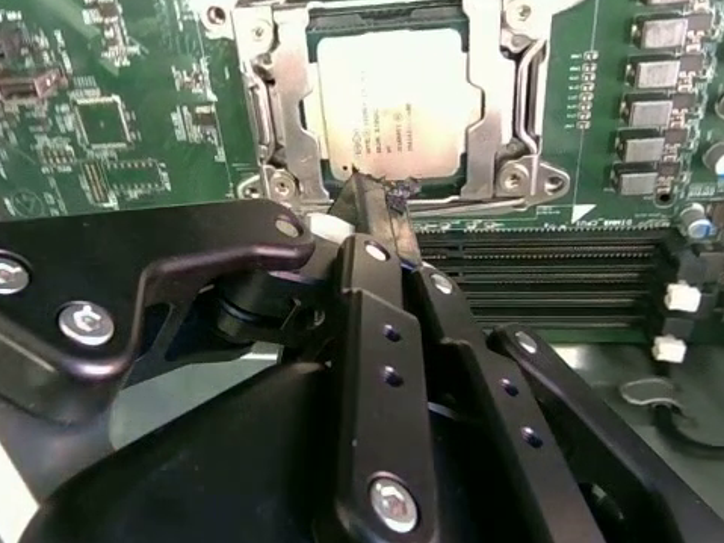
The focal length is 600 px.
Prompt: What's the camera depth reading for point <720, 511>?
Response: 16.7 centimeters

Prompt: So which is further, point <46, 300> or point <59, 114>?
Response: point <59, 114>

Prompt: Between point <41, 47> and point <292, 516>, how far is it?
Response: 16.8 centimeters

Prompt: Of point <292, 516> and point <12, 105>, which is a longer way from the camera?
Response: point <12, 105>

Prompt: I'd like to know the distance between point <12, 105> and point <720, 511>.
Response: 24.0 centimeters

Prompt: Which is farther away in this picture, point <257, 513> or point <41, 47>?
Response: point <41, 47>

